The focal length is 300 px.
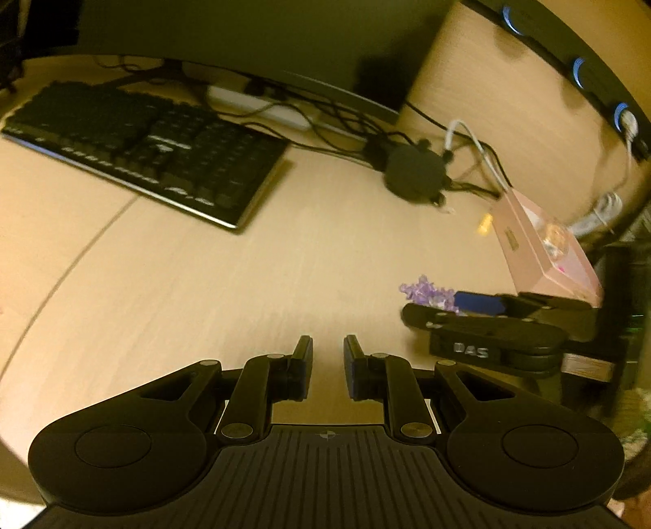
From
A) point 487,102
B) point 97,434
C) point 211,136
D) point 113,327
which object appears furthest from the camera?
point 487,102

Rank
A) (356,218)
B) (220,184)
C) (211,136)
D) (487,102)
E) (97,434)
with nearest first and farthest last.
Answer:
(97,434) → (220,184) → (211,136) → (356,218) → (487,102)

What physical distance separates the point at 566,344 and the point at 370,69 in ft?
1.057

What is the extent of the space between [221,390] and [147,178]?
8.86 inches

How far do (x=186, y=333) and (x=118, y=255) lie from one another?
0.087 meters

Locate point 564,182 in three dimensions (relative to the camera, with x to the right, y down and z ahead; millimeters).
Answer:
(465, -170, 440)

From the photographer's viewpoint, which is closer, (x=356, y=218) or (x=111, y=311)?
(x=111, y=311)

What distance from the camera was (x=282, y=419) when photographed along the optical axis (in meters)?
0.170

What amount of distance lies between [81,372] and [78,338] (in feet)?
0.079

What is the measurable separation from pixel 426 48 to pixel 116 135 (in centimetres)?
33.9

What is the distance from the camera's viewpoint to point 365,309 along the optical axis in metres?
0.248

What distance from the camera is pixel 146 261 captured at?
20.2 centimetres

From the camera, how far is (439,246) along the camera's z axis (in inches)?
13.68

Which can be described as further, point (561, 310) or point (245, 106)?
point (245, 106)

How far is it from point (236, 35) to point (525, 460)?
0.411 meters

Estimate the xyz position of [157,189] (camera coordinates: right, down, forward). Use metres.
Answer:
(-0.146, -0.070, 0.229)

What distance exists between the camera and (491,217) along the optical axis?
446 millimetres

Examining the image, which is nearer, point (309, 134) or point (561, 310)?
point (561, 310)

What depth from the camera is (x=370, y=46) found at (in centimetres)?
26.8

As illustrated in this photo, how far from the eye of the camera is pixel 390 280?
28.0 centimetres

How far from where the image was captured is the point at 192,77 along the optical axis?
1.321 ft

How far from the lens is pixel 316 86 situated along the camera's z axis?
1.004 ft

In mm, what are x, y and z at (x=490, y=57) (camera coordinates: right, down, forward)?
(257, -330, 336)
